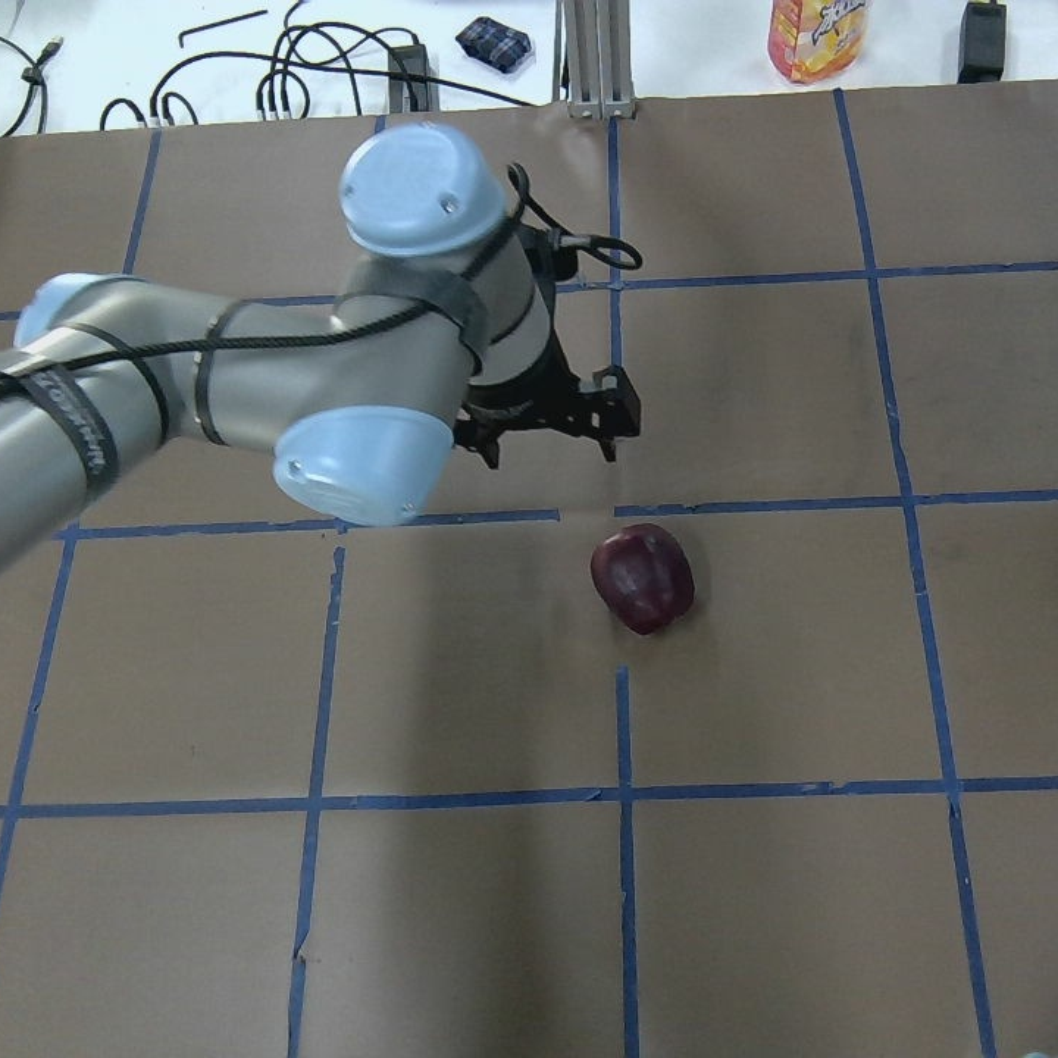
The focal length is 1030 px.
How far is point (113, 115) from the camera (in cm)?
118.9
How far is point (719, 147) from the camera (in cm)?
104.3
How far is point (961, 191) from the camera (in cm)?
100.1
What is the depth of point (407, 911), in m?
0.758
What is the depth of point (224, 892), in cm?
77.1
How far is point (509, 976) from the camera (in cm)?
73.9
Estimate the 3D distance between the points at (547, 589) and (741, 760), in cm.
20.9
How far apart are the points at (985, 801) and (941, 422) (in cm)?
32.7
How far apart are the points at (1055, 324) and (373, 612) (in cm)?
66.4
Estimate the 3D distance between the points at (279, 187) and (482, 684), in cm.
57.7
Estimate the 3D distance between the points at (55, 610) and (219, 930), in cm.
31.2
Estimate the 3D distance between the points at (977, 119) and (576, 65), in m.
0.410
